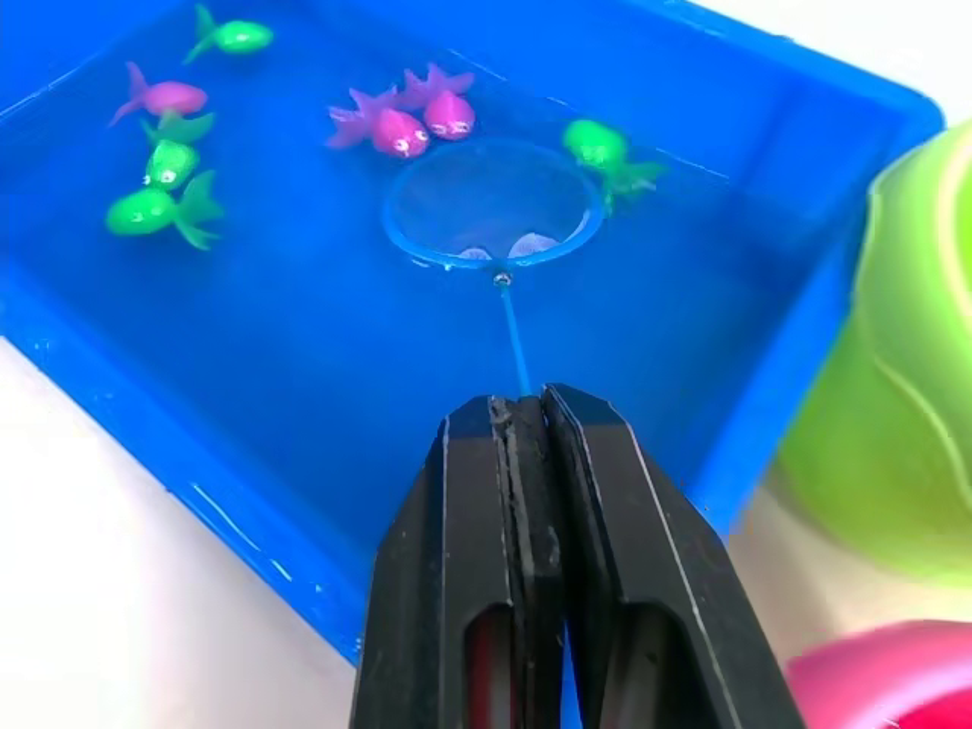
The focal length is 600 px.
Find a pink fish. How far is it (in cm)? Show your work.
Position in the image: (419, 91)
Edge pixels: (401, 92), (472, 73)
Size in pixels = sqrt((472 - 401)**2 + (92 - 73)**2) = 73 px
Physical size ~ 2.9 cm
Depth = focal length * physical size / size in pixels = 600 * 2.9 / 73 = 23.8 cm
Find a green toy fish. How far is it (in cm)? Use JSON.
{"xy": [599, 148], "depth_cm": 20.5}
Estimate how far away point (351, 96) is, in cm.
22.9
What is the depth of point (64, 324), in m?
0.142
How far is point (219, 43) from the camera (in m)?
0.238
